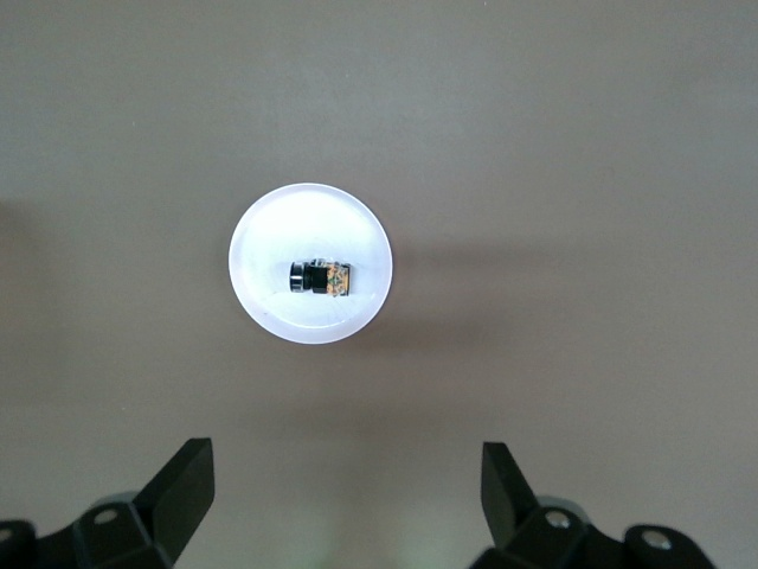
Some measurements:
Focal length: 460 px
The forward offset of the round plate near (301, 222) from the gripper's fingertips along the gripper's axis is 37.2 centimeters.
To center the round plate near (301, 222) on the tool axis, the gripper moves 7.7 centimeters to the left and 9.0 centimeters up.
